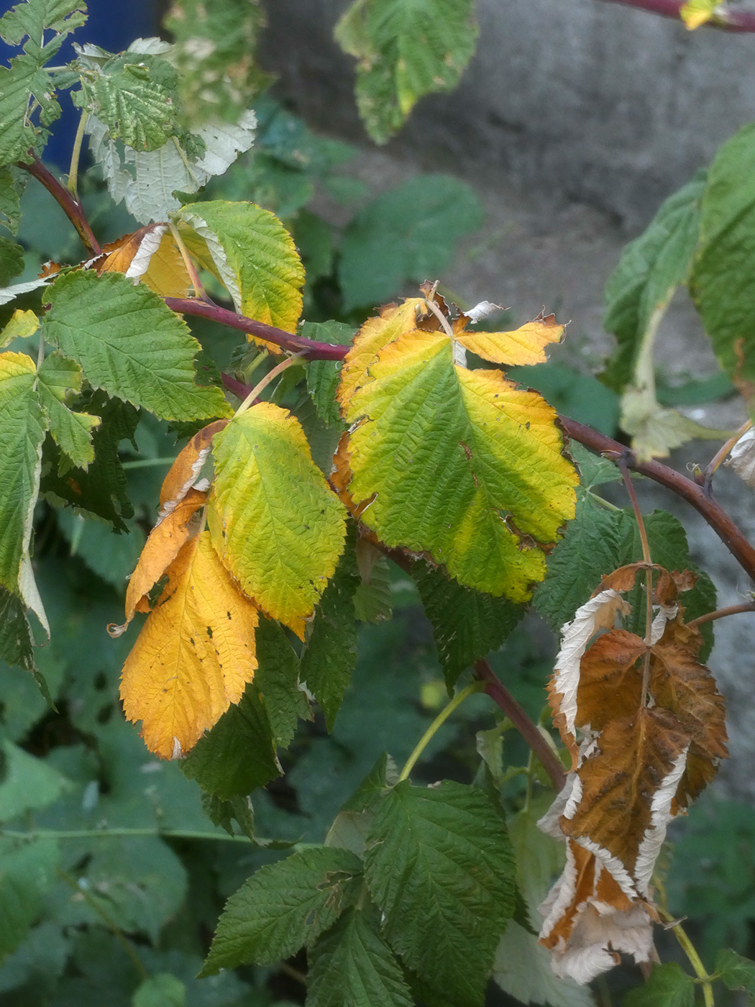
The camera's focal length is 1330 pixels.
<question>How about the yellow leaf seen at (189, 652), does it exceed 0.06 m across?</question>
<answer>Nope</answer>
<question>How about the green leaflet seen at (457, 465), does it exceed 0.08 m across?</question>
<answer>Nope</answer>
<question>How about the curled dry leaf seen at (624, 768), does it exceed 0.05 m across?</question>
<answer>Nope</answer>
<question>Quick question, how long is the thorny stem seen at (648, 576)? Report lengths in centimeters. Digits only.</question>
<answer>6.4</answer>
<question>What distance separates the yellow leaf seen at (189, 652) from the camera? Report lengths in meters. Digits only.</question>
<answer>0.350</answer>
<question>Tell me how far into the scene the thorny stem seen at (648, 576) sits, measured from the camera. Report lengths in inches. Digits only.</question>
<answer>14.0</answer>
